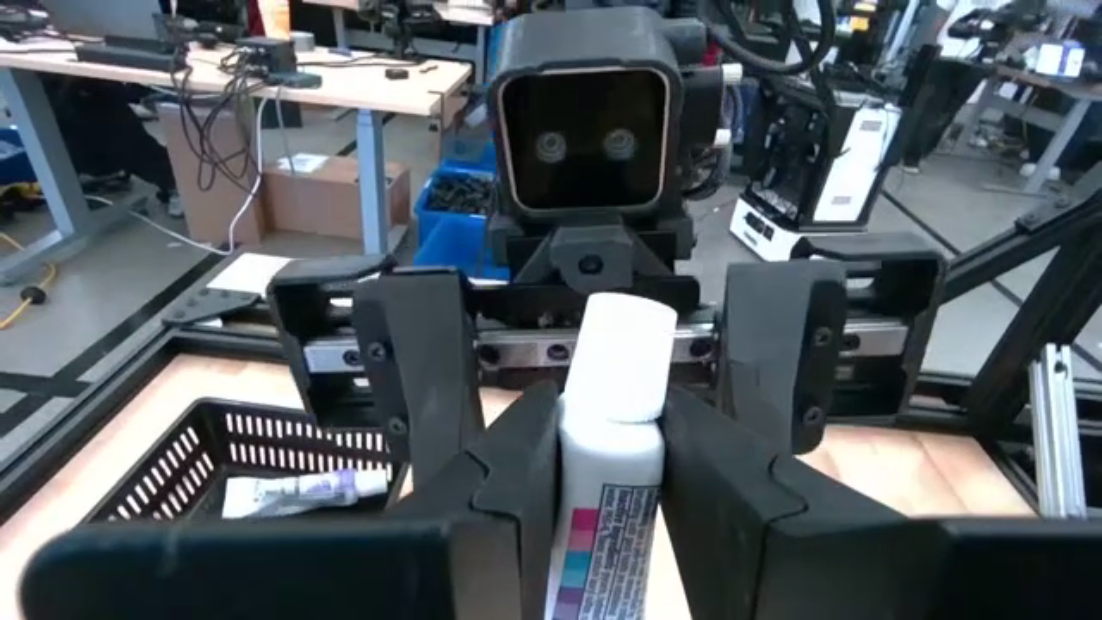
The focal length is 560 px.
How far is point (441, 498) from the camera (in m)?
0.064
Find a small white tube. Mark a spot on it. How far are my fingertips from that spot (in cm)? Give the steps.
Where the fingertips would meet: at (607, 413), depth ≈ 11.0 cm
Small white tube: at (606, 465), depth ≈ 8.6 cm
Forward = object depth - fingertip depth = 8.6 - 11.0 = -2.4 cm
Right of the fingertips ≈ -0.2 cm
Down from the fingertips ≈ 0.4 cm
Total distance = √(forward² + right² + down²) = √((-2.4)² + (-0.2)² + 0.4²) = 2.4 cm
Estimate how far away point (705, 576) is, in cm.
7.7
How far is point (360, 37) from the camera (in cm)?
230.0
